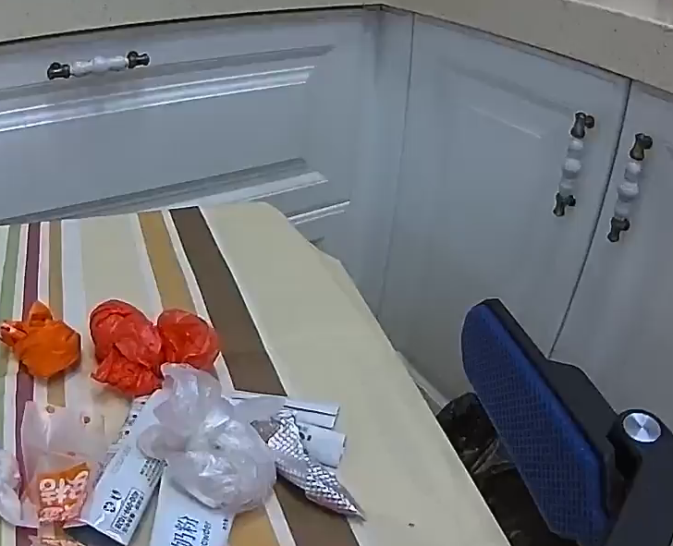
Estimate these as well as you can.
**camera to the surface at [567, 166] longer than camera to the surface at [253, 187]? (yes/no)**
no

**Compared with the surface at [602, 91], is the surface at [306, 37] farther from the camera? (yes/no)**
yes

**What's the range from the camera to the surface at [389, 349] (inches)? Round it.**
16 in

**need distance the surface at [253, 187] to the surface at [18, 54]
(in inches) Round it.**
15 in

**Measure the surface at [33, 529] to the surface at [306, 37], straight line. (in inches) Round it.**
26 in

